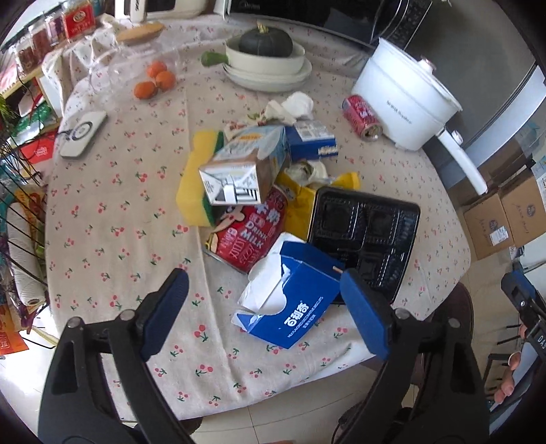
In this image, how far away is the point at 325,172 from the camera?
233 millimetres

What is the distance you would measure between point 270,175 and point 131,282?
175 millimetres

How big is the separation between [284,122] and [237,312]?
0.24 metres

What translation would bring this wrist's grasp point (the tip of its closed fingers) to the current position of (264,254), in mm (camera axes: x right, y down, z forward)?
(0, 0, 50)

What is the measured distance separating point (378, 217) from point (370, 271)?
5.7 centimetres

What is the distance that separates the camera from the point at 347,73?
44.7cm

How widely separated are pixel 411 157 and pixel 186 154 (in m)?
0.45

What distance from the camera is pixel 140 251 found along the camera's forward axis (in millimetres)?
193

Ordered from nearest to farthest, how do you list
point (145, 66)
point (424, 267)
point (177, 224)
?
1. point (177, 224)
2. point (424, 267)
3. point (145, 66)

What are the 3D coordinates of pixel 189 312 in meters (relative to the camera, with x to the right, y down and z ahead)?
(-0.074, 0.095, 0.181)

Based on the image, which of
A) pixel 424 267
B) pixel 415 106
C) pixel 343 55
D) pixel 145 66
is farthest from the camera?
pixel 343 55

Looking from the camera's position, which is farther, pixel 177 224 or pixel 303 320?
pixel 177 224

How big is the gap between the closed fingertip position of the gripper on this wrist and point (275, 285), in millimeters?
47

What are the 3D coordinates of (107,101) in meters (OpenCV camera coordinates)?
(-0.287, -0.209, 0.262)

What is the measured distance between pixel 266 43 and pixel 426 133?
0.36 metres

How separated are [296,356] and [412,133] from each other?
43.0 cm

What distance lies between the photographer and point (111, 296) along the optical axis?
0.17 metres

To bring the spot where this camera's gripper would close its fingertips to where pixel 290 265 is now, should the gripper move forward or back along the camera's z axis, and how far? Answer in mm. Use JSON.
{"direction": "forward", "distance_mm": 37}

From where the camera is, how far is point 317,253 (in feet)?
0.58

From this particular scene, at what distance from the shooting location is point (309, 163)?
0.763ft

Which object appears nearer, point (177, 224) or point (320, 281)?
point (320, 281)

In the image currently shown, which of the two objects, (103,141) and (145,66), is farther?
(145,66)

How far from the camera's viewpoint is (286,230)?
0.22 m

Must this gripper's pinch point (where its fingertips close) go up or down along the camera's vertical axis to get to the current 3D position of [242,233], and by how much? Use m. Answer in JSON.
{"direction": "up", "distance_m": 0.019}

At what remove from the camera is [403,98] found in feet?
0.91

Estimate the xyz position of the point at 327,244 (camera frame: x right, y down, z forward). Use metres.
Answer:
(0.058, 0.027, 0.186)

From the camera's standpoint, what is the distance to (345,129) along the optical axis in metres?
0.34
